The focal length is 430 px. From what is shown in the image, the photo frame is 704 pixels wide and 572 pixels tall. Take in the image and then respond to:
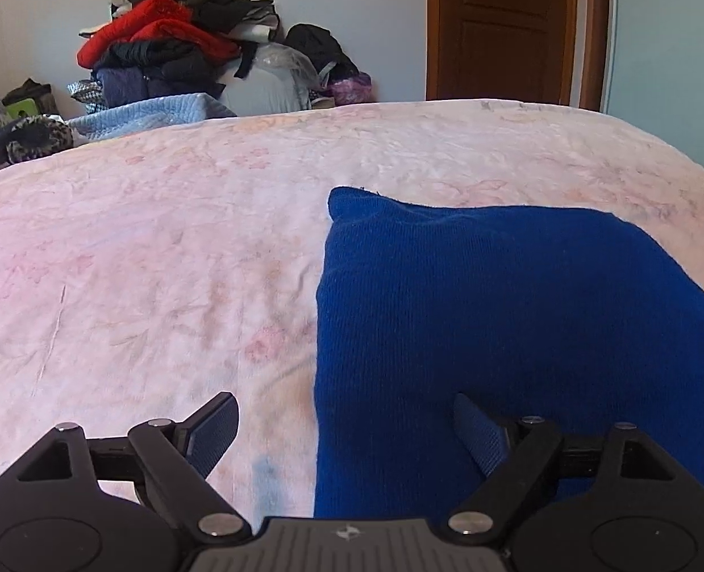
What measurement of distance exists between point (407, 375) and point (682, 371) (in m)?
0.128

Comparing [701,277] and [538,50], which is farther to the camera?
[538,50]

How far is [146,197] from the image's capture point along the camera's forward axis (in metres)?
0.379

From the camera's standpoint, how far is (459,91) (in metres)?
2.120

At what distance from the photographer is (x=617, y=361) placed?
0.155 metres

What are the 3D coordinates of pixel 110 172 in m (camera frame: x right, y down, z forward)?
(-0.295, -0.141, 0.445)

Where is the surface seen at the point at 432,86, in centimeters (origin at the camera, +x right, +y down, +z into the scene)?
(44.4, -109.8, 211.1)

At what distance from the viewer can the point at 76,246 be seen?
0.309 m

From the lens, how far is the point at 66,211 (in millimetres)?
369

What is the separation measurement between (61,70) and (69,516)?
2.781 meters

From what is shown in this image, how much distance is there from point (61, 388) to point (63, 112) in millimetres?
2636

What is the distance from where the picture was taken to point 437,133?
0.498 metres

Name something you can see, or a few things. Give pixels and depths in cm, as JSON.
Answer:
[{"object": "pink floral bedsheet", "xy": [124, 261], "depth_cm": 29.0}, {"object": "dark blue knit garment", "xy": [511, 317], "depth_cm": 17.5}, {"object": "wooden door", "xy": [500, 11], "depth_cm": 184.1}]

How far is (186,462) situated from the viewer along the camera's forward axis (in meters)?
0.077

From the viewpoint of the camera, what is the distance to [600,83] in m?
1.091

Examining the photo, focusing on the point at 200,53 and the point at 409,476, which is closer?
the point at 409,476

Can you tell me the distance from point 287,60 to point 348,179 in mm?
1537

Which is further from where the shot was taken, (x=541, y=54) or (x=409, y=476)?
(x=541, y=54)
